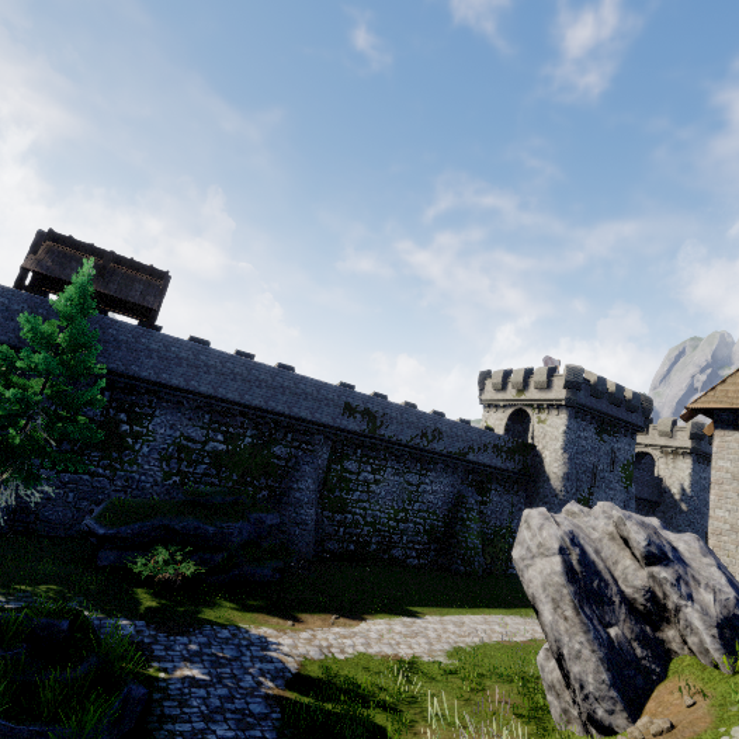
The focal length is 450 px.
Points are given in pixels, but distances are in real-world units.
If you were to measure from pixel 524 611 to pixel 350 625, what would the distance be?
1198 centimetres

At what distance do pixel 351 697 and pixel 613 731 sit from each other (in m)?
6.35

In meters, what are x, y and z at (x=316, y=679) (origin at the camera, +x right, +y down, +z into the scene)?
(-1.48, 8.83, 13.31)

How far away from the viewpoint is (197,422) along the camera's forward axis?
998 inches

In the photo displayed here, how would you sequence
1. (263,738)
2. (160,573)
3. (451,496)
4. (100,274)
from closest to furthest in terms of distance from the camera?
(263,738) → (160,573) → (100,274) → (451,496)

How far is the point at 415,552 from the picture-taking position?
105ft

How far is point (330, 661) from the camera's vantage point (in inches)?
576

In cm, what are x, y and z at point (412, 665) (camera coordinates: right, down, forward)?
(144, 974, 1526)

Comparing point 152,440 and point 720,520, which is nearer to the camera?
point 720,520

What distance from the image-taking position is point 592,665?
9.68m

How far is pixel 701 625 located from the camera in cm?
935

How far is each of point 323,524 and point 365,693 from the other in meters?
16.2

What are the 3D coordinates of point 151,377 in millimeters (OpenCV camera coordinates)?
(-11400, 397, 23884)

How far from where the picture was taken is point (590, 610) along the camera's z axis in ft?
33.6

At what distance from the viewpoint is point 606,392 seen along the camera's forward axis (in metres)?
38.0

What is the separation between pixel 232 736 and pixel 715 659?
32.7 feet

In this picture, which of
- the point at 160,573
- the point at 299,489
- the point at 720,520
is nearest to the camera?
the point at 720,520

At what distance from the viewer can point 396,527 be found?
3131 cm

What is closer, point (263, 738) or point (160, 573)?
point (263, 738)

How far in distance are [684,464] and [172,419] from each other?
48.5 metres

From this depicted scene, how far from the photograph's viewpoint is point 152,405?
2430 cm

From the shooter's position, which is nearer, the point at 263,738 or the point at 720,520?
the point at 263,738

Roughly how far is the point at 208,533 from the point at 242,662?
7.61 metres
